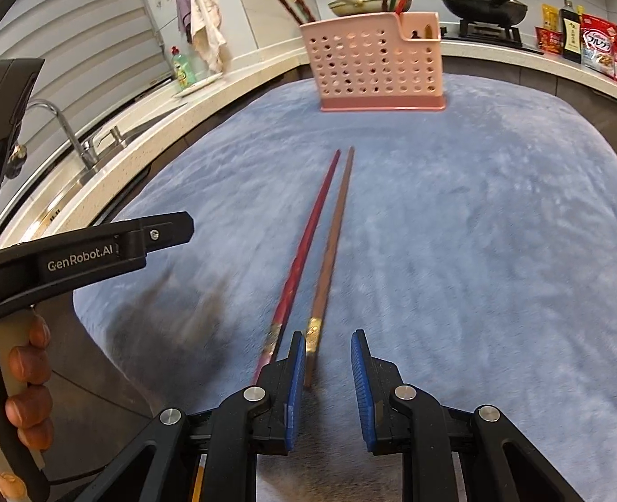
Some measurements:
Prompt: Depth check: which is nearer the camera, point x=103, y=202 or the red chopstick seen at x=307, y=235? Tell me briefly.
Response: The red chopstick seen at x=307, y=235, it seems.

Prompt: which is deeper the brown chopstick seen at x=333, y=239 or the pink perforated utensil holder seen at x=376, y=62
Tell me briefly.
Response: Farther: the pink perforated utensil holder

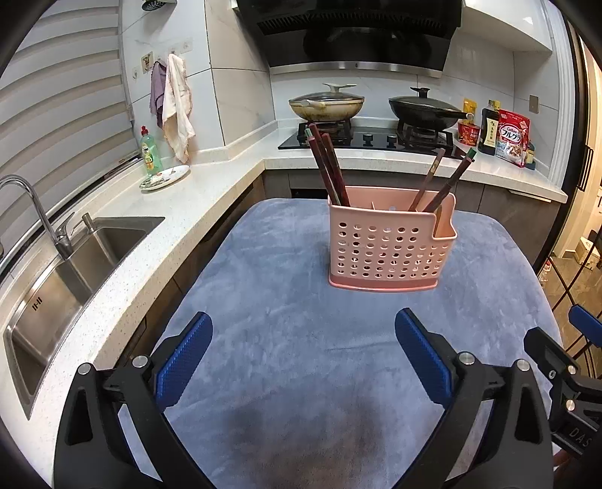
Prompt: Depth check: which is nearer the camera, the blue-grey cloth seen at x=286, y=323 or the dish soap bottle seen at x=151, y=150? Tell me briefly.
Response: The blue-grey cloth, it seems.

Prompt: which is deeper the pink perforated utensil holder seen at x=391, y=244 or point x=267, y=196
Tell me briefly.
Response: Farther: point x=267, y=196

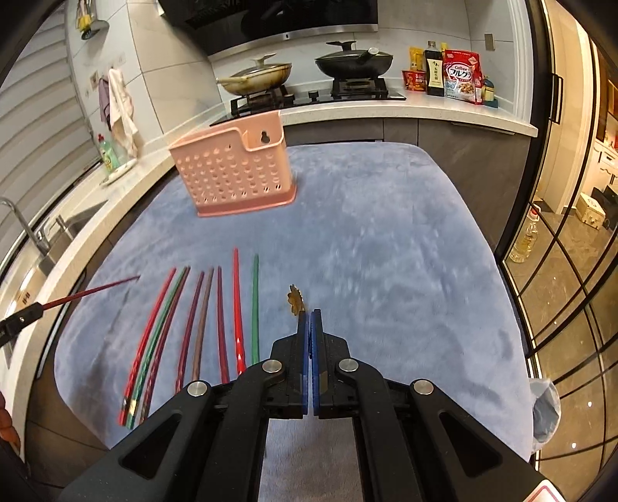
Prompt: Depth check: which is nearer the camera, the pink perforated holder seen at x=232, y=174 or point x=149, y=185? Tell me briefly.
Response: The pink perforated holder seen at x=232, y=174, it seems.

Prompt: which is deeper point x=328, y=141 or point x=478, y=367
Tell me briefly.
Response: Farther: point x=328, y=141

